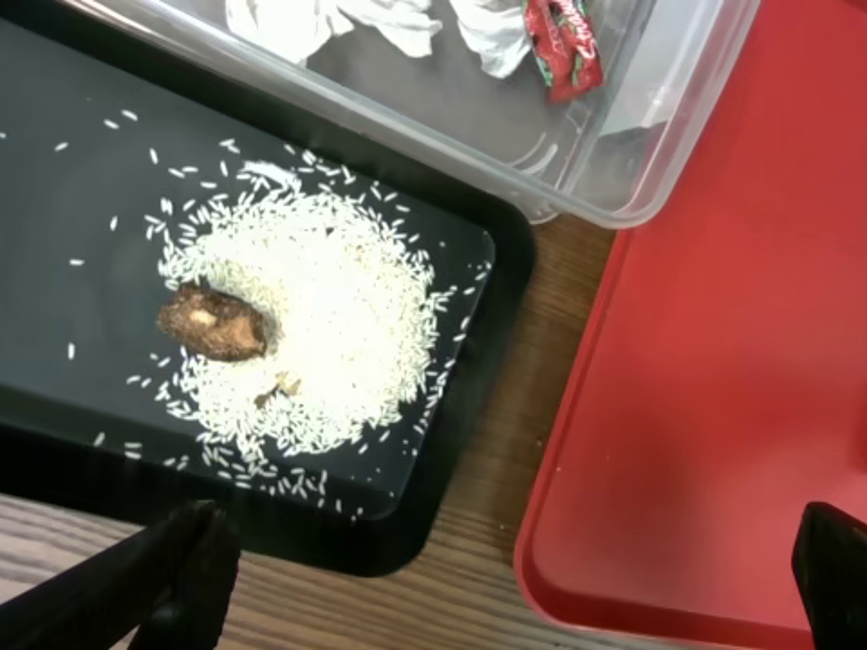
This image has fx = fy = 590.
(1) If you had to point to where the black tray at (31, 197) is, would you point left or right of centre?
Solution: Left.
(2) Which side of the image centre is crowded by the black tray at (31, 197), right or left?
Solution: Left.
